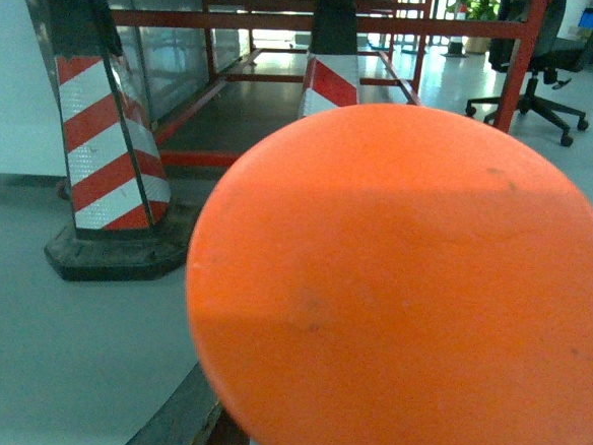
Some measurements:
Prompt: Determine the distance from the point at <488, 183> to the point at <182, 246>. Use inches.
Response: Approx. 40.8 inches.

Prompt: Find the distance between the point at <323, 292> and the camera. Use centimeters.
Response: Approx. 7.1 centimeters.

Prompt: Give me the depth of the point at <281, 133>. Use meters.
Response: Approx. 0.089 meters.

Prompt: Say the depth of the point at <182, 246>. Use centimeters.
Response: Approx. 105.6 centimeters.

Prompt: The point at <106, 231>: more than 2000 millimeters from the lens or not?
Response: No.

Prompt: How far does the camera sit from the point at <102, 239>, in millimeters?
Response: Approx. 1045 millimeters.

